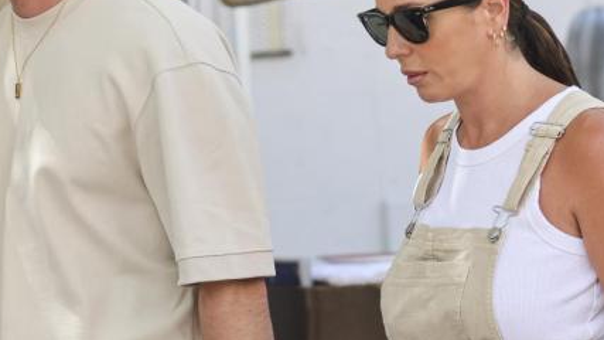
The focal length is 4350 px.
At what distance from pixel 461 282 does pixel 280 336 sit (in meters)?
4.63

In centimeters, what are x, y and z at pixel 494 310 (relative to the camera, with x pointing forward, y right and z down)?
(563, 25, 18)

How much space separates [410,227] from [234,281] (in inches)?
12.0

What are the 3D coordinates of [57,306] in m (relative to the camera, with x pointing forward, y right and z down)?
(5.82, -0.33, 0.18)

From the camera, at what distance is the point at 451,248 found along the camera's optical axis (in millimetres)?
5760

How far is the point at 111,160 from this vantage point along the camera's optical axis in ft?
19.4

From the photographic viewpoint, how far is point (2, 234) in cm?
599

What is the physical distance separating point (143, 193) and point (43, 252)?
0.56ft

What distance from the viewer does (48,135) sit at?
5911 mm

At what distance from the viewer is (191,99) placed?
586cm

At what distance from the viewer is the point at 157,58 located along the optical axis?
5.90 m

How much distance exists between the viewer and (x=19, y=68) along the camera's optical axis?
6.12 meters

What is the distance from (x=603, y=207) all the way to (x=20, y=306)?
0.84 metres

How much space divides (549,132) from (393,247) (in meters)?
14.8

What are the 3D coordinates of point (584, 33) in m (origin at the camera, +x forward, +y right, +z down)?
(14.00, 0.91, -0.44)

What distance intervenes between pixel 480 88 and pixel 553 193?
0.32m

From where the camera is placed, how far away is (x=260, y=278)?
19.4 feet

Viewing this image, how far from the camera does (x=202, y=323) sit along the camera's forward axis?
5.85 m
